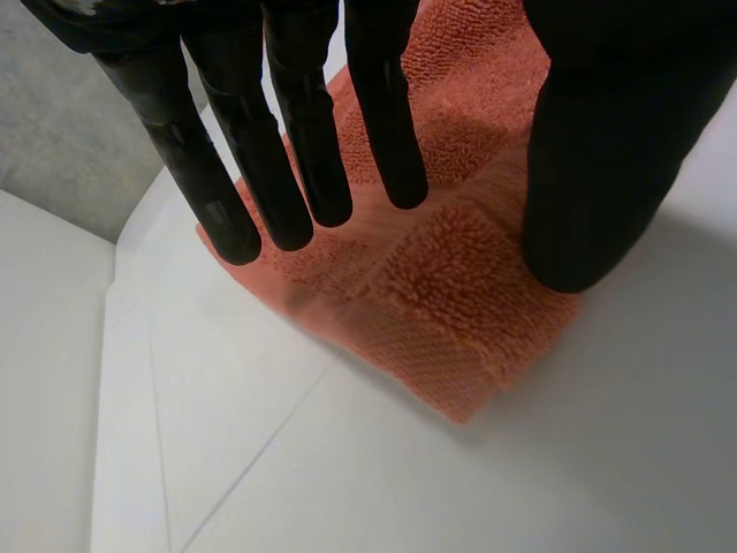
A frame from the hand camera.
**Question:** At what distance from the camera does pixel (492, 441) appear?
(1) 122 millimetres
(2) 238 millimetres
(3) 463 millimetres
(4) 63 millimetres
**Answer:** (1) 122 millimetres

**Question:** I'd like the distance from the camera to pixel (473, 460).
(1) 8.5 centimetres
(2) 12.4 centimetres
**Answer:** (2) 12.4 centimetres

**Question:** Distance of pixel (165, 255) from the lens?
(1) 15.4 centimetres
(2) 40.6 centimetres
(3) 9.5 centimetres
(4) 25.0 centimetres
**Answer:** (2) 40.6 centimetres

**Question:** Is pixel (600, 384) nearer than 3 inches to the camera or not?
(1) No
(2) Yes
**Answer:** (1) No

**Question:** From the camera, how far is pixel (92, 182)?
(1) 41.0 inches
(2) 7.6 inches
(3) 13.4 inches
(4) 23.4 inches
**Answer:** (4) 23.4 inches

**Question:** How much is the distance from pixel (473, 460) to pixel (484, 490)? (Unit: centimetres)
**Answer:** 0.8 centimetres

